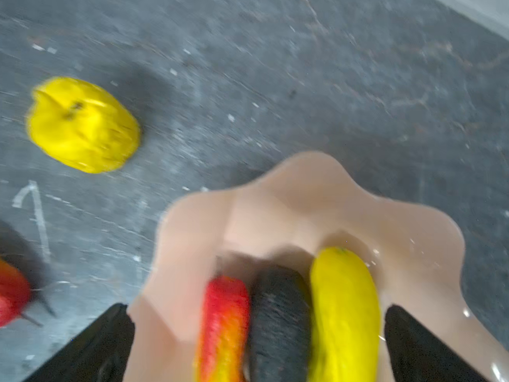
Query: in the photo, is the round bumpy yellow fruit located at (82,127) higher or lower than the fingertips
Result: higher
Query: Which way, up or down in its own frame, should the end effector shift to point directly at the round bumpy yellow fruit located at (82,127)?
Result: up
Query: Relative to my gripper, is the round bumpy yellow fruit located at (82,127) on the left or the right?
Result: left
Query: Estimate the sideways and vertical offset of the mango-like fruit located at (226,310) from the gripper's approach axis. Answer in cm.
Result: 2.3cm left and 7.2cm down
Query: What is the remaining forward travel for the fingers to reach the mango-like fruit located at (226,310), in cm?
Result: 5.3cm
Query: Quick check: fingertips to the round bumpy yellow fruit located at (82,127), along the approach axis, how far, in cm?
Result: 11.4cm
